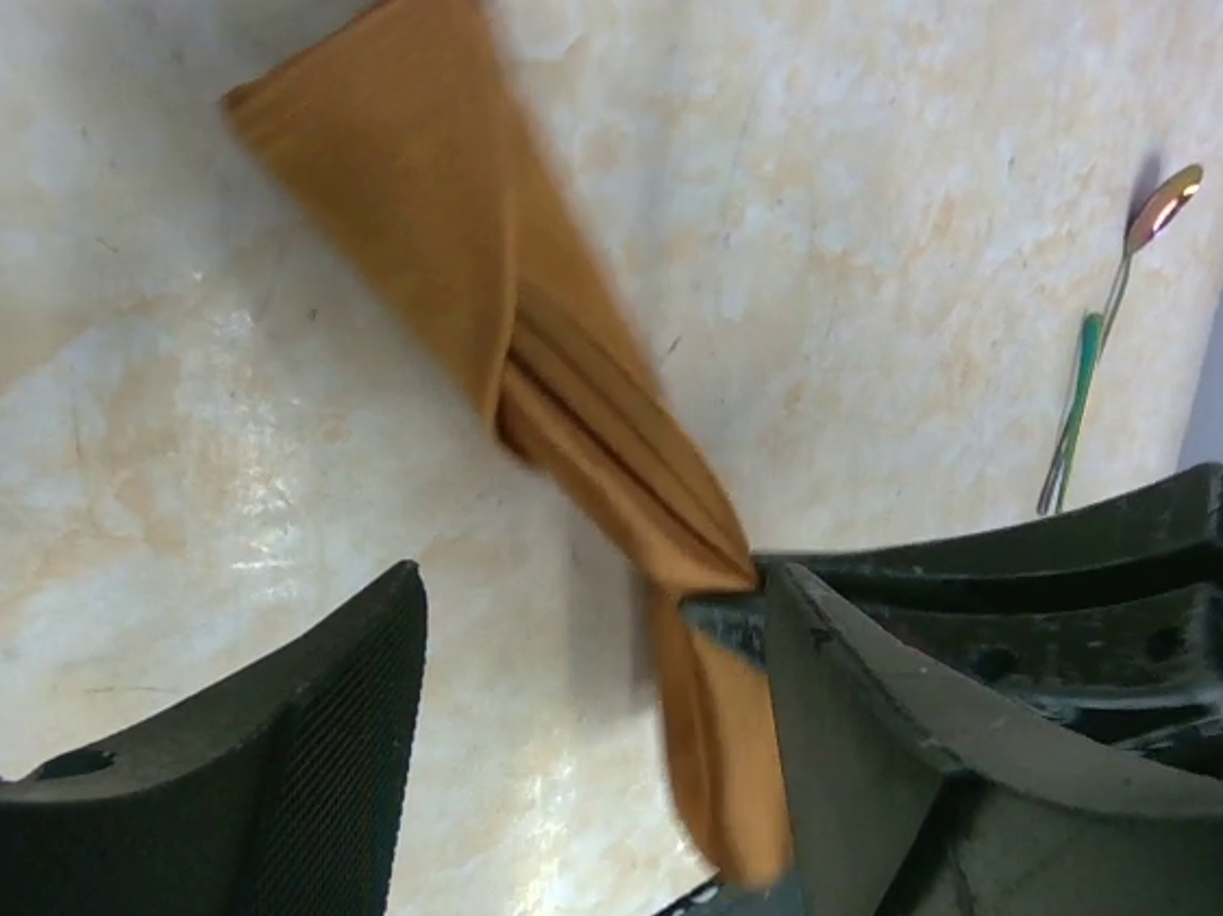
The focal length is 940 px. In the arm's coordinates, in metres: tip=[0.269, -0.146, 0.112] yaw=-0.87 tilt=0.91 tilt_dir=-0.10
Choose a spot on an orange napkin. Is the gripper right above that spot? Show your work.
Orange napkin: at (386, 127)
Where the gripper would land: (305, 458)
Error right in the image ~ 0.012 m
Error up in the image ~ 0.073 m
Image right, in the arm's axes = (cos(yaw), sin(yaw)) = (cos(-0.87), sin(-0.87)) = (0.645, -0.764)
Image up, in the arm's axes = (-sin(yaw), cos(yaw)) = (0.764, 0.645)
Move = error right * image right + error up * image up = 0.012 * (0.645, -0.764) + 0.073 * (0.764, 0.645) = (0.064, 0.038) m
New position = tip + move = (0.269, -0.146) + (0.064, 0.038) = (0.333, -0.108) m
Distance to move = sqrt(0.064**2 + 0.038**2) = 0.074 m
Lined up (within 0.02 m)? 0.074 >= 0.02, so no
